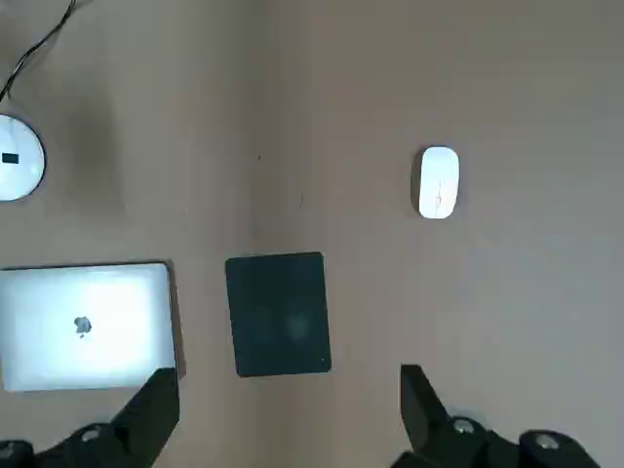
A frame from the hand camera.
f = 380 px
How far is the surface at (476, 410) from where the picture was taken (cm)? Return JSON.
=> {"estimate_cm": 64.5}
Depth reading at the surface at (338, 42) (cm)? Return JSON.
=> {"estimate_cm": 58.7}
Is the surface at (289, 66) less than 40 cm away from where the picture was taken? Return JSON.
=> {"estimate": false}
